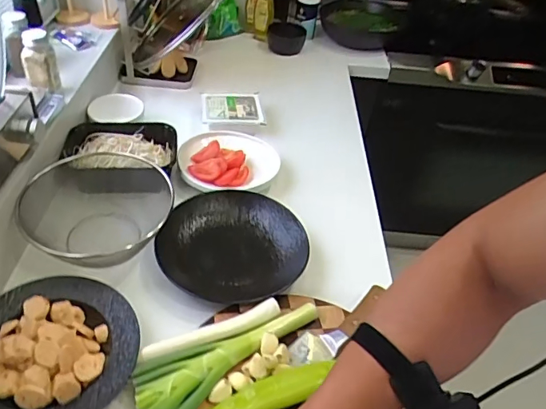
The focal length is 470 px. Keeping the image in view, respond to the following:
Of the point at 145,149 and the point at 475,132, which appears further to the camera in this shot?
the point at 475,132

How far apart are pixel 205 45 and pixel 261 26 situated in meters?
0.19

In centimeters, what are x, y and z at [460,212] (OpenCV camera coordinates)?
(65.4, 2.9, 171.2)

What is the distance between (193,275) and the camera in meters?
0.71

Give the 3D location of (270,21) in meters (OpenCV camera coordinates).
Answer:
(-0.008, -0.536, 1.383)

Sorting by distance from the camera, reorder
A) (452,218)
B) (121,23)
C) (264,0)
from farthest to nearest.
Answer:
(452,218) > (264,0) > (121,23)

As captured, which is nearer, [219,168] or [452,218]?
[219,168]

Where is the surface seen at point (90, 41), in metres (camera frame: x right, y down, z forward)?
(-0.388, -0.348, 0.979)

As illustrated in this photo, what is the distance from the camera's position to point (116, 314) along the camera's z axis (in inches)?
24.28

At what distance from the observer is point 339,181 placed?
1.50 meters

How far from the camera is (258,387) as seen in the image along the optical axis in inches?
22.03

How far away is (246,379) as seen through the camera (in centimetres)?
57.8

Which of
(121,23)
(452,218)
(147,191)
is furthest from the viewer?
(452,218)

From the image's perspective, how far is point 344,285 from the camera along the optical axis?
168.5 cm

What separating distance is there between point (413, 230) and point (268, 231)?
3.502 feet

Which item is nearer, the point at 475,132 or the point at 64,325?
the point at 64,325

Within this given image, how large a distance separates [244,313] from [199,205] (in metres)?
0.22

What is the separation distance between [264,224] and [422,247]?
1131mm

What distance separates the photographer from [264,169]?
0.90m

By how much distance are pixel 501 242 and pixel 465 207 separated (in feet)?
4.62

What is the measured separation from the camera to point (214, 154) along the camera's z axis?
0.90 metres

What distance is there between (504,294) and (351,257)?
1273mm

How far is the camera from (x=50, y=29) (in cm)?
101.5
